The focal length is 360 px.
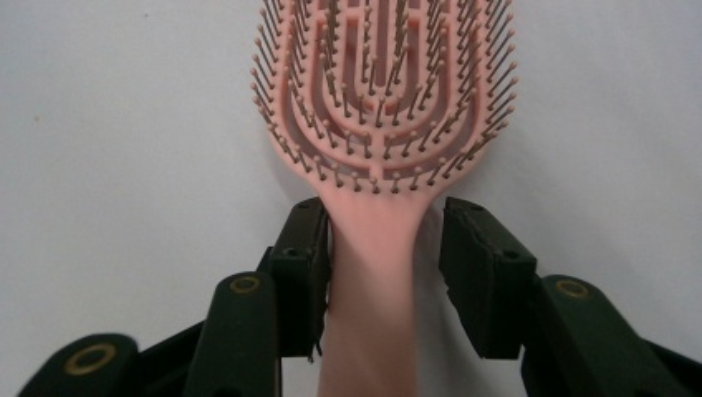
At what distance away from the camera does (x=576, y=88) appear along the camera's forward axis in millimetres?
116

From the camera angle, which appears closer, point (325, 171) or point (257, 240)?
point (325, 171)

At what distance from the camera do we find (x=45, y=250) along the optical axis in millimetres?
114

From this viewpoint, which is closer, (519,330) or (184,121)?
(519,330)

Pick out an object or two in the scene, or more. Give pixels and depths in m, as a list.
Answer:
- pink brush [381, 124]: 0.087 m

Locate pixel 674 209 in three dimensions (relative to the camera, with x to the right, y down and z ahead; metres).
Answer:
(0.098, 0.003, 0.108)

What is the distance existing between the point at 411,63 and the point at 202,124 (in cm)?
7.0

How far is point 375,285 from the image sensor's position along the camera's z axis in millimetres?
76

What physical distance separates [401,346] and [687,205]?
0.332ft

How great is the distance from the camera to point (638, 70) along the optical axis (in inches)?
4.56

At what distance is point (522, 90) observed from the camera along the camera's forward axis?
116mm

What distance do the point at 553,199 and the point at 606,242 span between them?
2.0 centimetres

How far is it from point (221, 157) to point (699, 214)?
0.485 ft

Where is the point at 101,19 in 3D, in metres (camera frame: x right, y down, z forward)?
(-0.089, -0.064, 0.127)

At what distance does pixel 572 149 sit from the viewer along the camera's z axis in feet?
0.368

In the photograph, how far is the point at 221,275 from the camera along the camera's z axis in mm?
110

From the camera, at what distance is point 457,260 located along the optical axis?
0.080 meters

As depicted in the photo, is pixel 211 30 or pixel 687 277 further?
pixel 211 30
